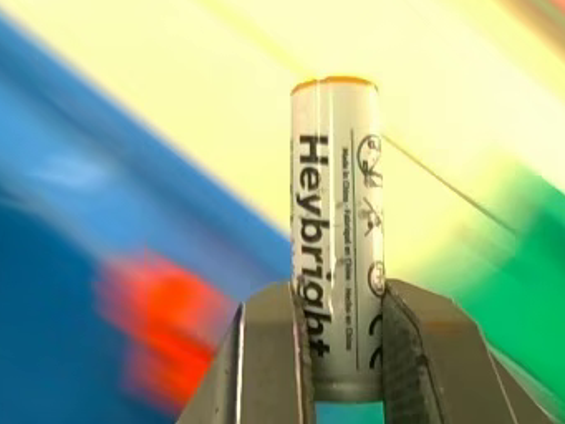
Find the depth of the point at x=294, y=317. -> 8.0 centimeters
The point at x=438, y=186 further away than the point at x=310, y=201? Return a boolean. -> true
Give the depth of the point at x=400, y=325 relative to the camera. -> 7.9 centimeters
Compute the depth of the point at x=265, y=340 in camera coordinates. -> 7.4 centimeters
